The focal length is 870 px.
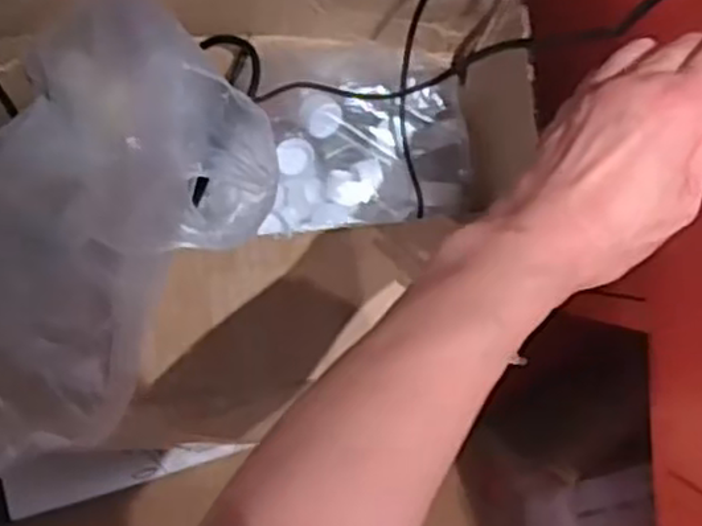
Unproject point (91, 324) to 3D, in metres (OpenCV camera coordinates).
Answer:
(-0.165, 0.039, 0.535)

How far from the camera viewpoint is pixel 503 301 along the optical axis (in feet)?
1.150

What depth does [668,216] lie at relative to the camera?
0.387m

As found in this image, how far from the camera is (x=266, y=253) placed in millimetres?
593

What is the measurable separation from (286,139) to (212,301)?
5.07 inches

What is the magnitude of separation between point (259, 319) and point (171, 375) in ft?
0.231

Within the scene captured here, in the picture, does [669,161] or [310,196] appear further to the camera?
[310,196]

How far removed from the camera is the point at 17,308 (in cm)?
51.9

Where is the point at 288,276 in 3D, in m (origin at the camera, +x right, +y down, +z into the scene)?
(-0.044, 0.010, 0.594)

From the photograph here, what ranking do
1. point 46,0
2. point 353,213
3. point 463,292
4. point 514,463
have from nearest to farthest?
point 463,292, point 46,0, point 353,213, point 514,463

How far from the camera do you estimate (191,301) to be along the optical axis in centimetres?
58.2

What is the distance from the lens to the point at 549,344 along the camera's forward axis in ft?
3.864

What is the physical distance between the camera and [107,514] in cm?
78.1

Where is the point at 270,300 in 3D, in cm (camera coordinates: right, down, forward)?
(-5.6, 2.6, 58.6)

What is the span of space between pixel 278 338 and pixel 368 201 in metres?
0.116

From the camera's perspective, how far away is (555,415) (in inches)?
42.12

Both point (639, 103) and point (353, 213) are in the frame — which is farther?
point (353, 213)

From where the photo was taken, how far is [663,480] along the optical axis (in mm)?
561

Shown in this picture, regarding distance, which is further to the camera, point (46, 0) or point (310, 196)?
point (310, 196)

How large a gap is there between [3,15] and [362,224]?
27.1cm

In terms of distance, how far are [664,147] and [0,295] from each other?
37.1 centimetres

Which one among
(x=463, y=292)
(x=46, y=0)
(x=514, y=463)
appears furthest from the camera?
(x=514, y=463)

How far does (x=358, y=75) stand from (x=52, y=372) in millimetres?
313
